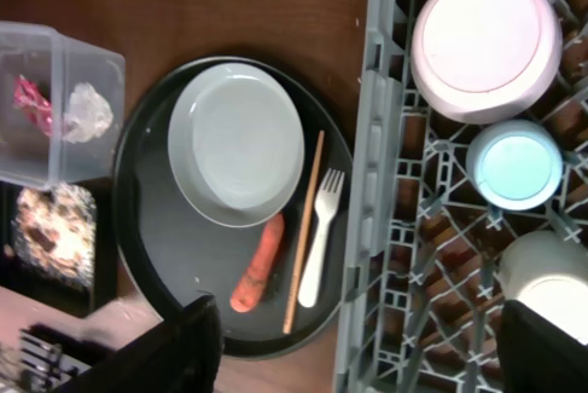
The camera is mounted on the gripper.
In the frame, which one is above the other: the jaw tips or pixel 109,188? In the frame, pixel 109,188 is above the jaw tips.
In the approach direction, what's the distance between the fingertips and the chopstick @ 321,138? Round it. 33 cm forward.
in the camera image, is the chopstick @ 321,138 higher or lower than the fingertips In the camera image, the chopstick @ 321,138 appears higher than the fingertips.
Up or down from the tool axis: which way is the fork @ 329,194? For pointing at the fork @ 329,194, the required vertical shift in the gripper's frame is down.
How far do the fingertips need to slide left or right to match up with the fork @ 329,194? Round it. Roughly 3 cm left.
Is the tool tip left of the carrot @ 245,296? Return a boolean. False
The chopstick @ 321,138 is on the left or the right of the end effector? The chopstick @ 321,138? left.
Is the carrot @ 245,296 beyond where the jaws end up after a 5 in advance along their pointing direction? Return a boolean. True
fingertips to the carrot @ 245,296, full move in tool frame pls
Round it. The hand-frame displacement from the fingertips to the carrot @ 245,296 is 13 cm left, 24 cm down and 28 cm forward.
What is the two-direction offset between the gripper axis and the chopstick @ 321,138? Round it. The gripper should go 4 cm left and 7 cm down.
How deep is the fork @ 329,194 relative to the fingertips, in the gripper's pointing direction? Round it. 30 cm in the pointing direction.
